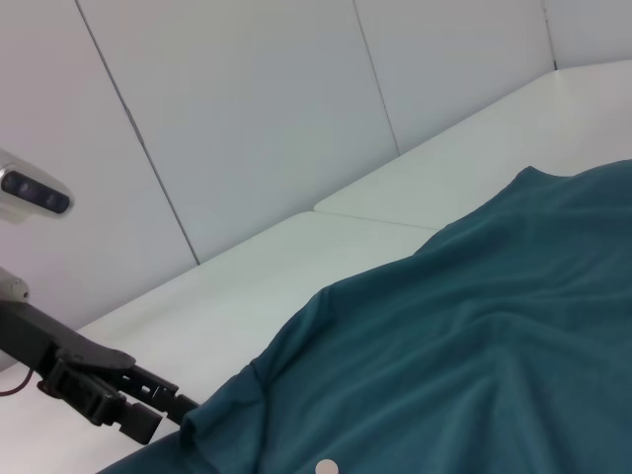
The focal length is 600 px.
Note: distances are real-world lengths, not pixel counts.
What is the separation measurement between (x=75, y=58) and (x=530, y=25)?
2.581ft

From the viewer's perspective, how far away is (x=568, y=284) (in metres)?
0.450

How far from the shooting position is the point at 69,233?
75.5cm

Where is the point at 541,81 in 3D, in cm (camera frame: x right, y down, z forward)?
(40.6, -29.3, 111.4)

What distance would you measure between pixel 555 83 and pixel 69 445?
946mm

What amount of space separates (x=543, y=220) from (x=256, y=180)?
17.72 inches

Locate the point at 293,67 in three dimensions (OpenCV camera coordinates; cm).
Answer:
(-4.1, -25.2, 87.7)

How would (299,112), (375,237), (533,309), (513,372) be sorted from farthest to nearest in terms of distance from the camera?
(299,112) > (375,237) > (533,309) > (513,372)

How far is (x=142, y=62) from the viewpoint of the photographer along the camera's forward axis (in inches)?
30.26

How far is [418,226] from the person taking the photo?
0.670 m

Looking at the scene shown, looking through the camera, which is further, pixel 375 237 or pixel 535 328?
pixel 375 237

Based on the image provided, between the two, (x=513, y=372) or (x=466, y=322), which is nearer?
(x=513, y=372)

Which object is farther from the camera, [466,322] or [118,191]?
[118,191]

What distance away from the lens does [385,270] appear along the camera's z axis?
52.9 cm

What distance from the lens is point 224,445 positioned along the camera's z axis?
392 mm

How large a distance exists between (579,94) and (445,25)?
24.2 cm

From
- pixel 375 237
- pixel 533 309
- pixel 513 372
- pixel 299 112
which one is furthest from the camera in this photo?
pixel 299 112

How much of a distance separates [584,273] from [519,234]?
90 millimetres

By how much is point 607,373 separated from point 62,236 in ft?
2.093

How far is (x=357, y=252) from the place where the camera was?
0.666m

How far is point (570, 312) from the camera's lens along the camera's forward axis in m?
0.416

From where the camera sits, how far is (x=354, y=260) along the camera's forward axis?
649mm

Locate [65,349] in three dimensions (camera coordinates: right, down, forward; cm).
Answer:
(-17.6, 7.5, 41.7)
